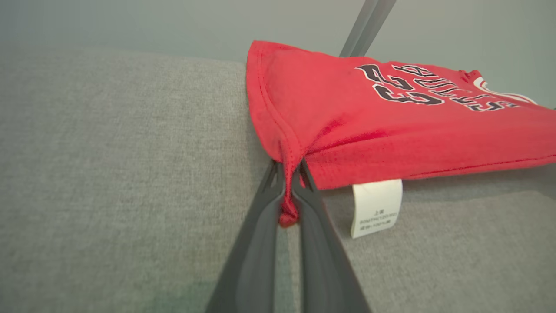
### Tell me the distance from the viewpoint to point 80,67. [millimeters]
168 mm

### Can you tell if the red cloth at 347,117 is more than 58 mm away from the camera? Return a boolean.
true

